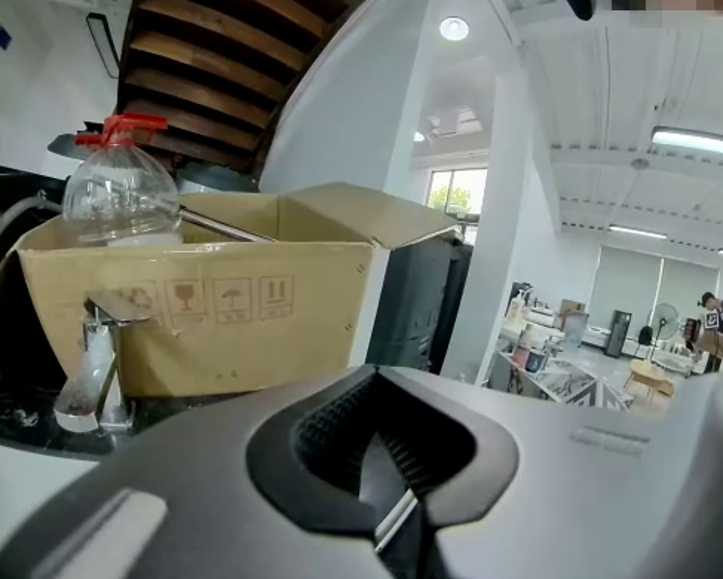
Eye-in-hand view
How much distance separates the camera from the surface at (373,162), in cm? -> 72.3 cm
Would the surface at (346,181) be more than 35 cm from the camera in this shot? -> yes
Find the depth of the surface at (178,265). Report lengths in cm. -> 22.6 cm
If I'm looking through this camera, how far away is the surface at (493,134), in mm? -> 1106 mm
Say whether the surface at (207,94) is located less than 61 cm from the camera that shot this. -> no
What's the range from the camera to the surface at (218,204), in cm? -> 60.9 cm
